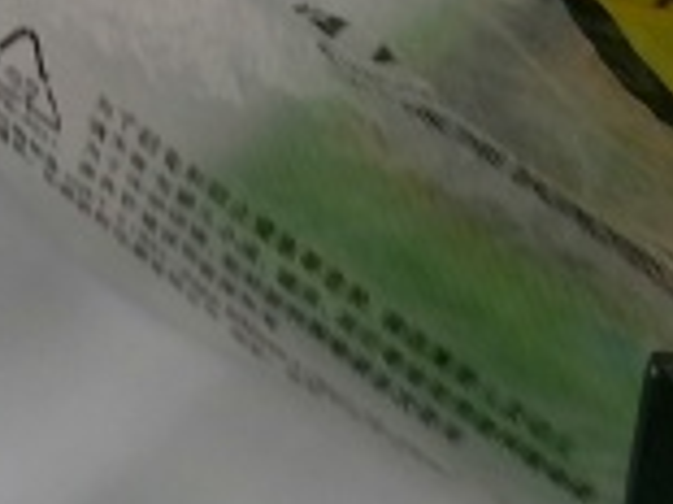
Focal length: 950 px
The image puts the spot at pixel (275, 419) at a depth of 0.165 meters.
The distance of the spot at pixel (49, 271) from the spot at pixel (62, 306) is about 0.008 meters.
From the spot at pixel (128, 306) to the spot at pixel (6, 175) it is 0.038 meters.
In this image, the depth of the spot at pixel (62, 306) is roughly 0.167 meters.
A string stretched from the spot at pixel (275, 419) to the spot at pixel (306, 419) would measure 0.005 meters.
